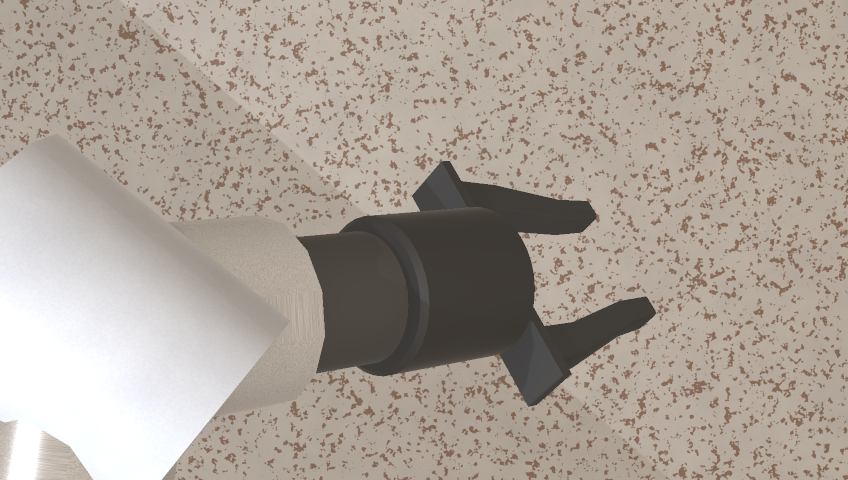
between the point at <541, 263> and the point at <201, 297> which is further from camera
point at <541, 263>
how far is the point at <199, 441> from the point at <15, 425> in real life
Use millimetres. Just the number.
1160
Tell me the distance from the viewpoint to the point at <336, 465>. Use millimetres. Just the number.
1550
Which is closer: the point at <199, 441>, the point at <15, 425>?
point at <15, 425>
How far is the point at <475, 275> from where the picture was taken? Use millimetres. Just the number.
521
